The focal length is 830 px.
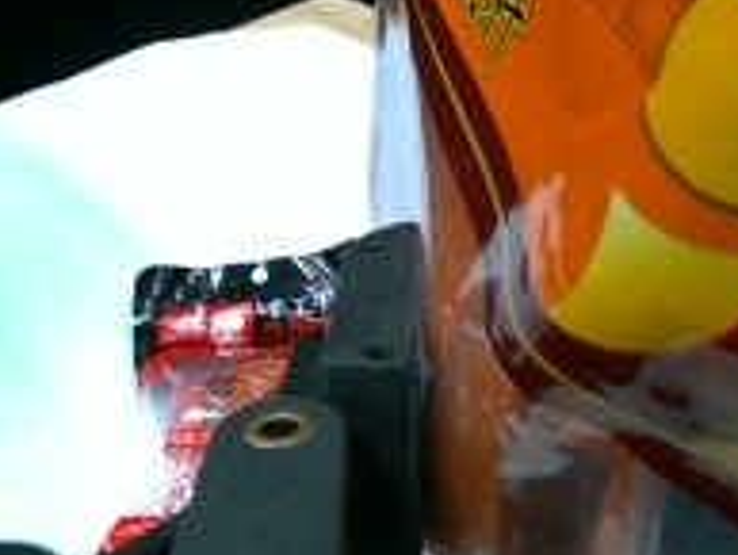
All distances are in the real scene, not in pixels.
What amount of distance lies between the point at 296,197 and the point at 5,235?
0.163 meters

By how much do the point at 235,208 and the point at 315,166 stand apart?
0.058 metres

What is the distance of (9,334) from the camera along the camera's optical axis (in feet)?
1.370

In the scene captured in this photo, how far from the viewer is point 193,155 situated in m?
0.529

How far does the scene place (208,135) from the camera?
547 mm

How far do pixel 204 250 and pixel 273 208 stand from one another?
49mm

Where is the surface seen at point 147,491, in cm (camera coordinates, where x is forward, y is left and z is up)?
(33.9, 8.6, -8.4)

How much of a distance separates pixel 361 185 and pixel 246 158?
8.1 cm

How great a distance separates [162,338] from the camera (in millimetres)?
381

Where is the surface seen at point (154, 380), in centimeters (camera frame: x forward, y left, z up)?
(36.5, 9.0, -4.4)

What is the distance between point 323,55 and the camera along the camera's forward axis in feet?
2.038

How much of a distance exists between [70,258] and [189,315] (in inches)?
4.04

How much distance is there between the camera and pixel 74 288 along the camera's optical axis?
0.440 meters

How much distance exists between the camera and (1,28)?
121.6 centimetres

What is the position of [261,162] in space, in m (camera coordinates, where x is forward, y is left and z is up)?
(0.517, 0.065, 0.071)

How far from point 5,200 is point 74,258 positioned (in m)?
0.083

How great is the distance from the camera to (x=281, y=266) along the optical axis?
0.412 m

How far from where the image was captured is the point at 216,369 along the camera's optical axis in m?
0.359
